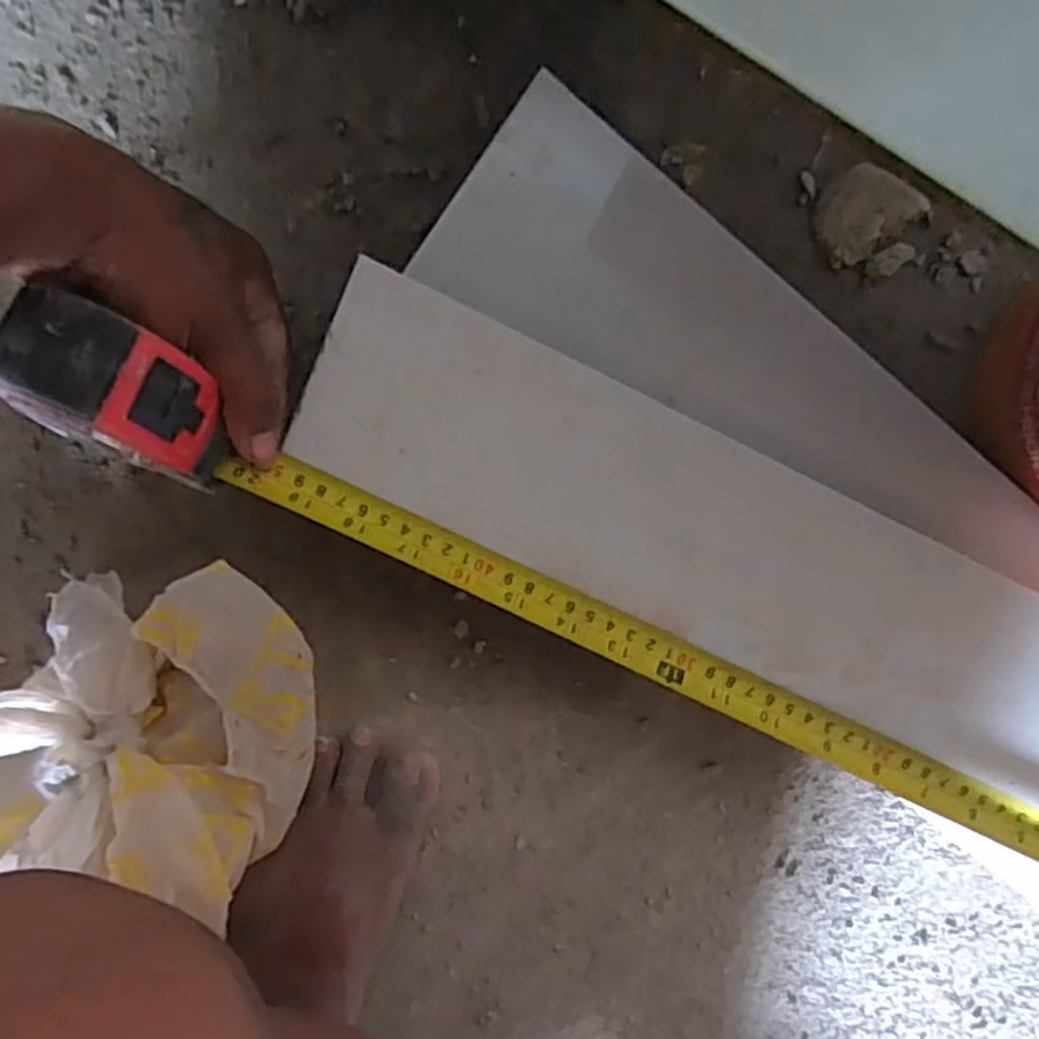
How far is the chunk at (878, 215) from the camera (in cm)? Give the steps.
Opposite edges: (829, 265), (926, 196)
Actual size ≈ 5.7 cm
Size in pixels = sqrt((926 - 829)^2 + (265 - 196)^2) = 119 px
Focal length ≈ 770 px
Depth = focal length * actual size / size in pixels = 770 * 5.7 / 119 = 36.9 cm
